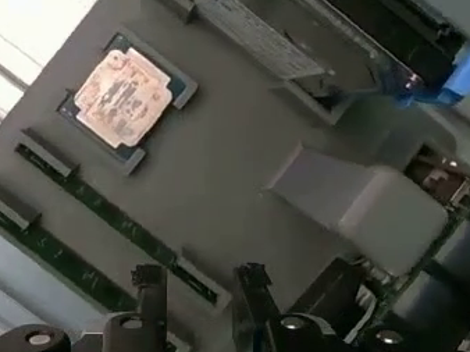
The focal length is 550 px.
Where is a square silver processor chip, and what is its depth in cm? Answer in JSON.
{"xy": [124, 98], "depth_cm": 29.7}
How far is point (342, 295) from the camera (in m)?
0.251
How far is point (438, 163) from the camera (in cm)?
26.4
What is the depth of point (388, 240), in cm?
17.7
